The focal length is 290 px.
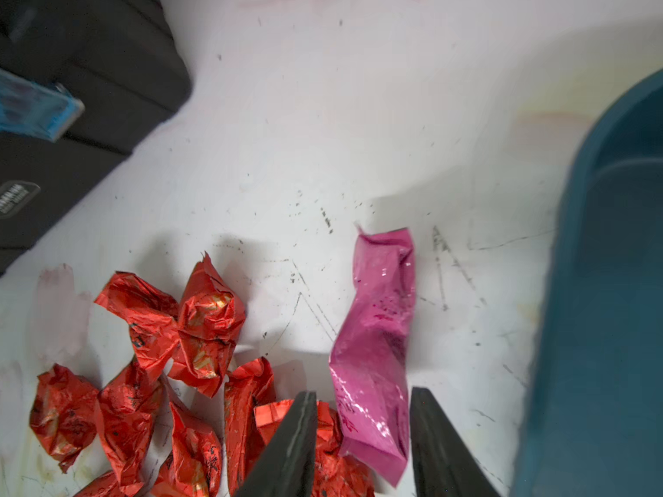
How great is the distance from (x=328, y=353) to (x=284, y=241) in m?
0.088

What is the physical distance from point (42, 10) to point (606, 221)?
0.346 meters

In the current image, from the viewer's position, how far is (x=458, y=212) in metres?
0.186

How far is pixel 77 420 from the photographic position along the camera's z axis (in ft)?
0.985

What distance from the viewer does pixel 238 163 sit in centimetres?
26.9

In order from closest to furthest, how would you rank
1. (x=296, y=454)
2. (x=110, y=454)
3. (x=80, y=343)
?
(x=296, y=454) < (x=110, y=454) < (x=80, y=343)

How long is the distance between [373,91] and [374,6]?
0.068 m

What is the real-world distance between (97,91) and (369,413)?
29.8 centimetres

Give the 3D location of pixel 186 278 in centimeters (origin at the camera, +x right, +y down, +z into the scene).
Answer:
(-13.1, 2.5, 28.2)

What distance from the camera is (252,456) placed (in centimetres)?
19.9

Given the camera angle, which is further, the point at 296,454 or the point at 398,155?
the point at 398,155

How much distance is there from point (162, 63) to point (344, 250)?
0.212 meters

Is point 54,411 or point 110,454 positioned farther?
point 54,411

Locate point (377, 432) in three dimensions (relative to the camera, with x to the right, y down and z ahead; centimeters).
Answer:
(2.4, 8.7, 14.9)

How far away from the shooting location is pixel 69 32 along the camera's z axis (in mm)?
199

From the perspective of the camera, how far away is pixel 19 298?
1.288 feet

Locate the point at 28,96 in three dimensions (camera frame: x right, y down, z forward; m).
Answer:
(-0.202, -0.095, 0.215)

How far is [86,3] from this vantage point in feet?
0.642

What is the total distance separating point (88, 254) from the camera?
34.5cm

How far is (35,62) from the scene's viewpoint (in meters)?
0.204

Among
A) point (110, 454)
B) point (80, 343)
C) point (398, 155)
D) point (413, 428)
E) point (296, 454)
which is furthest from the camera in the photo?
point (80, 343)

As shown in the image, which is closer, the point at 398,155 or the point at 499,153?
the point at 499,153

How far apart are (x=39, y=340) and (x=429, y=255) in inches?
17.41
